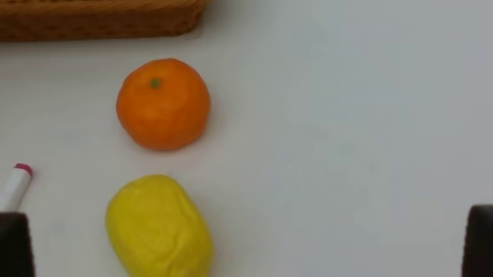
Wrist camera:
Input: Printing this photo line by line beginning at the top, would the lemon start printing earlier than the orange-coloured fruit near (162, 107)?
Output: no
Input: If the camera were rotated 180 degrees about its viewing axis, would the lemon appear to the right of the gripper?
Output: yes
Input: If a spotlight crossed the photo starting at the left edge, would it light the lemon after or before lighting the centre?
Output: before
